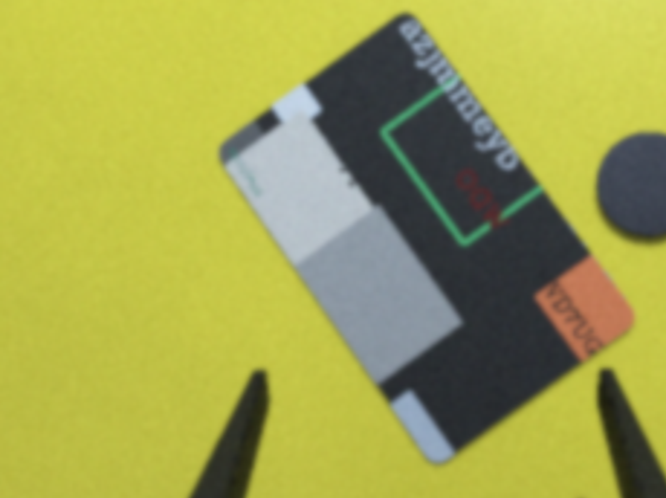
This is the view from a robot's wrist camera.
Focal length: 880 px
Operator: Is it the coin at (650, 183) or the spot at (154, 172) that's farther from the camera?
Robot: the spot at (154, 172)
Operator: Depth check: is the spot at (1, 140) in front of the spot at (647, 311) from the camera's point of view? Yes or no?
Robot: no
Operator: Tell me the distance between the camera and the card at (424, 235). (Unit: cm)
Robot: ~19.0 cm
Operator: How far does the spot at (137, 178) lie from the point of view of this shot (cm)?
Robot: ~20.7 cm
Operator: The coin at (650, 183) and the card at (424, 235): distance (cm)?
Robot: ~5.0 cm
Operator: How far do you reckon the spot at (647, 311) is from the spot at (137, 178) (cm)?
Robot: ~11.7 cm
